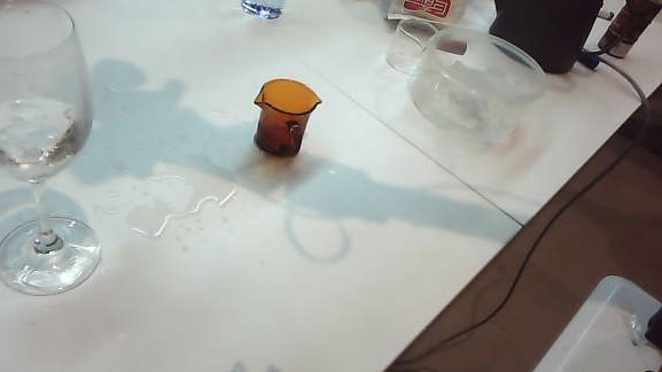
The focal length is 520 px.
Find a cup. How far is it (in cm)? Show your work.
Position in the image: (286, 102)
Edge pixels: (265, 151), (296, 82)
Apparent size = sqrt((296 - 265)**2 + (151 - 82)**2) = 76 px
Real size ~ 7.9 cm
Depth = focal length * real size / apparent size = 520 * 7.9 / 76 = 54.1 cm
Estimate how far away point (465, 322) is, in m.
1.35
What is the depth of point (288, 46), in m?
0.71
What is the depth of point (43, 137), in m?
0.30
